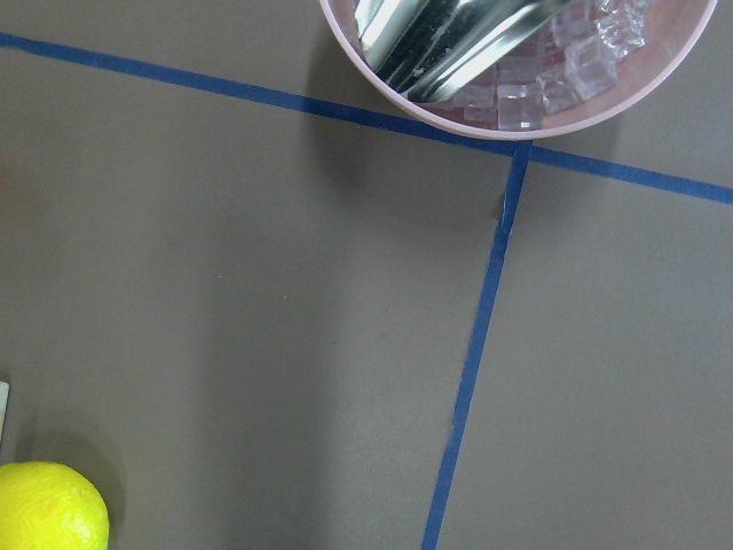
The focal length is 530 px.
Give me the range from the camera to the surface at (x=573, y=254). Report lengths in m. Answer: Around 0.350 meters.
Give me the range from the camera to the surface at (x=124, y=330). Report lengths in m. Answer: Around 0.363 meters.
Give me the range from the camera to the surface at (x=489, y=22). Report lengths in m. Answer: Around 0.271 meters.
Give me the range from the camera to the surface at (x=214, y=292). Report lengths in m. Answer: Around 0.360 meters.
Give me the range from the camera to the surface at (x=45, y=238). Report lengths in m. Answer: Around 0.362 meters.
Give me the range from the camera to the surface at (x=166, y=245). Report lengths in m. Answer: Around 0.359 meters.
